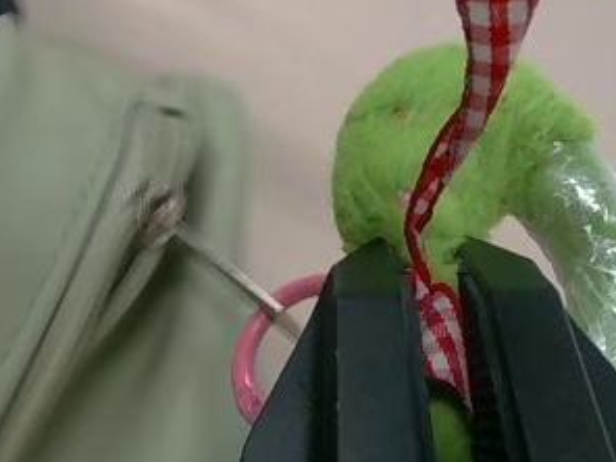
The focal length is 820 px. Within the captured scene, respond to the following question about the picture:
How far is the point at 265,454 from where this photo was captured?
0.222 ft

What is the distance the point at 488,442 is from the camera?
0.07m

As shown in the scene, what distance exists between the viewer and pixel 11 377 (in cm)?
11.8

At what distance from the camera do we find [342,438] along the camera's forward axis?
6.5 cm

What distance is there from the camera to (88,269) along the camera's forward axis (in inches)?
5.10

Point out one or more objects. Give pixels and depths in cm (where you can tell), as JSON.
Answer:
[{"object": "red checked ribbon", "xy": [475, 82], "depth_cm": 8.8}, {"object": "small lime-green fuzzy plush keychain", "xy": [471, 167]}, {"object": "pink ring", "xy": [250, 346]}]

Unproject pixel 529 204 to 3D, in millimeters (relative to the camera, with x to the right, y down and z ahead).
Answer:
(30, -3, 108)

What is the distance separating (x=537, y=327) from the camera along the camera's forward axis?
74 mm

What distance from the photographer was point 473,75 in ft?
0.29

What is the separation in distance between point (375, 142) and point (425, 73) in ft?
0.05

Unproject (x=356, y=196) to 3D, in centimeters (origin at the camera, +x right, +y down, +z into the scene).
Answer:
(0.6, -0.4, 10.0)

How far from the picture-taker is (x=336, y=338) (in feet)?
0.24
